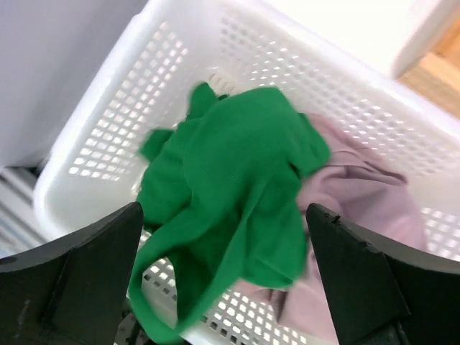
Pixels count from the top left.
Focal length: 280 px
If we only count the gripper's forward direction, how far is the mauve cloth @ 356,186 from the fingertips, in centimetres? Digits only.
7.2
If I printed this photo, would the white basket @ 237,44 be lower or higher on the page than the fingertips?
higher
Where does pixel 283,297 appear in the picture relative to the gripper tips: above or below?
below
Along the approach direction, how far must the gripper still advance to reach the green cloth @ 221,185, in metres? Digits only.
0.051
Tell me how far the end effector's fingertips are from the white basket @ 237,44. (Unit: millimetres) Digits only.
195
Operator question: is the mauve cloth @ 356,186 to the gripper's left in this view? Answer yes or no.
no
